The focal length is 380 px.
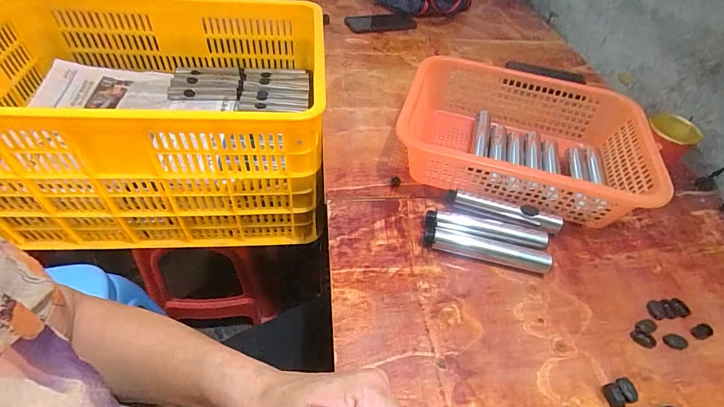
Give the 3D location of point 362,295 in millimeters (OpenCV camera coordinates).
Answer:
(0, 103, 418)

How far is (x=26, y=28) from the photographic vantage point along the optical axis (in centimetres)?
71.4

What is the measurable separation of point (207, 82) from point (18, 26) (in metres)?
0.34

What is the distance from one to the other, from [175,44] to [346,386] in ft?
2.73

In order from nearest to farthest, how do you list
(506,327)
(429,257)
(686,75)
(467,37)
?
(506,327) < (429,257) < (686,75) < (467,37)

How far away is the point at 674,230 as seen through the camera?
0.52 metres

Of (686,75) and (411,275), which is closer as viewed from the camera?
(411,275)

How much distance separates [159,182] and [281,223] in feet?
0.70

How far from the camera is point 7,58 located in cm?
68.4

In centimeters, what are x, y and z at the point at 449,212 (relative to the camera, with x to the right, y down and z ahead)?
(11.6, 1.2, 50.1)

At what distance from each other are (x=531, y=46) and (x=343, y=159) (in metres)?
0.55

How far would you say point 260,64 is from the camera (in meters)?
0.87

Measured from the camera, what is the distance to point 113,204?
0.62 m

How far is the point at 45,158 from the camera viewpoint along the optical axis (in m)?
0.54

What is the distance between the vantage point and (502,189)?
1.622 feet

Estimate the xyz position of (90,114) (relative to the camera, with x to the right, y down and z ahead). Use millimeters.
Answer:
(-349, -115, 483)

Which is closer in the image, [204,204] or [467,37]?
[204,204]

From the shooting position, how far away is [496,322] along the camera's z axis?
0.41 m

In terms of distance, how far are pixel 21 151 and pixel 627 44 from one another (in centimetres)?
105.0

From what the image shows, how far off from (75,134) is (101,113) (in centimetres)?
6.9

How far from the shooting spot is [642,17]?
0.70 metres

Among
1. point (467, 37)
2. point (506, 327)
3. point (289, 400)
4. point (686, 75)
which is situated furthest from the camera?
point (467, 37)

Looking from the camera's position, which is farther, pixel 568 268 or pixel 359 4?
pixel 359 4
